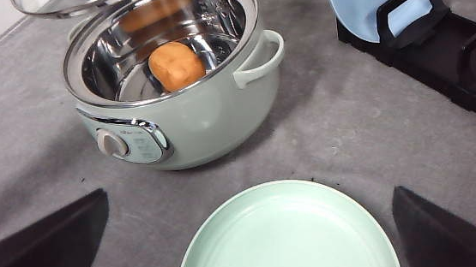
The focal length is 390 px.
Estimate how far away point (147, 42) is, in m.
0.548
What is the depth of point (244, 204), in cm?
41.0
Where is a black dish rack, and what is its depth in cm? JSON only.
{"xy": [459, 56], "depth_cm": 41.6}
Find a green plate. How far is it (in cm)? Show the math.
Position in the image: (289, 247)
Opposite edges: (188, 247), (392, 247)
Span in pixels = 392 - 188 = 204 px
True span ≈ 19.0 cm
Distance = focal length * true span / span in pixels = 390 * 19.0 / 204 = 36.3 cm
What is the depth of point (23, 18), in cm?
87.0
